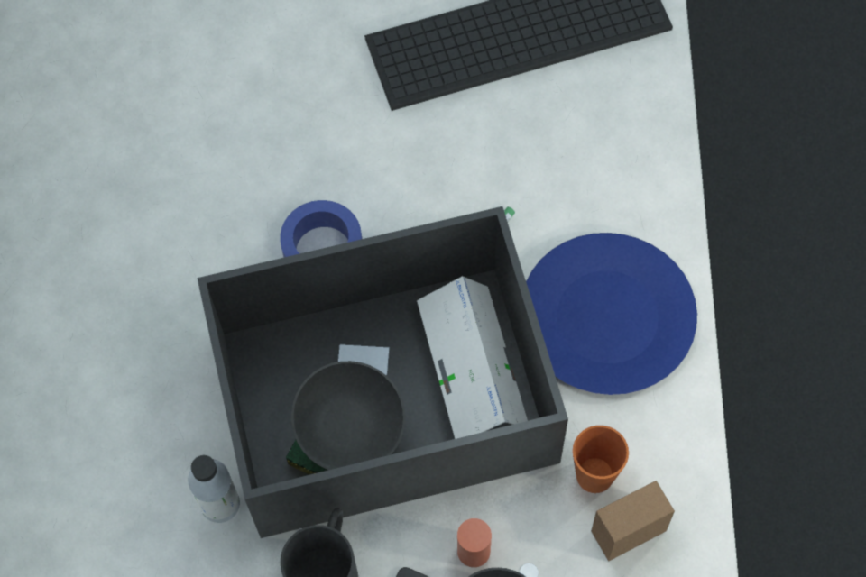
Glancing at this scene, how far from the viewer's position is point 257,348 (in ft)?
7.157

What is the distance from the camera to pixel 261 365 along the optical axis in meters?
2.171

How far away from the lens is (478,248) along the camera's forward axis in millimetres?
2149

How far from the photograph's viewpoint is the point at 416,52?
2356mm

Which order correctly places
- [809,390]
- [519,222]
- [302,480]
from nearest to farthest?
1. [302,480]
2. [519,222]
3. [809,390]

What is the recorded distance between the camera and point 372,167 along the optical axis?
2.297 metres

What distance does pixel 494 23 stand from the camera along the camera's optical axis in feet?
7.795

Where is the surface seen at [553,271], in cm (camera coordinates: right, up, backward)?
(16.5, 2.3, -221.1)

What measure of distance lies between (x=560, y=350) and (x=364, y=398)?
273mm

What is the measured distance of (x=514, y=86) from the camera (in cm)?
235.0

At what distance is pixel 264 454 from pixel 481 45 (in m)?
0.686

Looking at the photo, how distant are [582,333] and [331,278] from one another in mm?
348

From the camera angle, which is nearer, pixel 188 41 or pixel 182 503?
pixel 182 503

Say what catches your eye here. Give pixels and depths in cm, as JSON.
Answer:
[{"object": "keyboard", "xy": [502, 42], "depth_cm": 236.1}]

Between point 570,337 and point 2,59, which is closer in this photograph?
point 570,337

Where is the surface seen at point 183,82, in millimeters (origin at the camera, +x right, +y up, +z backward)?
(-364, 301, -2361)

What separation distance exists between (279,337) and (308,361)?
0.053 m

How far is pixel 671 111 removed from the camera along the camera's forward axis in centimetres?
232.8
